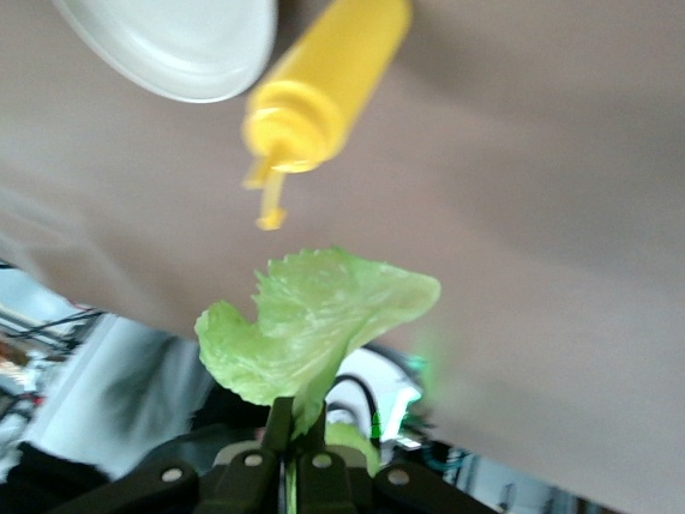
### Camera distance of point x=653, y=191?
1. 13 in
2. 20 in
1

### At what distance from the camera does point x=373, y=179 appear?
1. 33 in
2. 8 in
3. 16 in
3

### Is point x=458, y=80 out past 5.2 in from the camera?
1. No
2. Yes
2

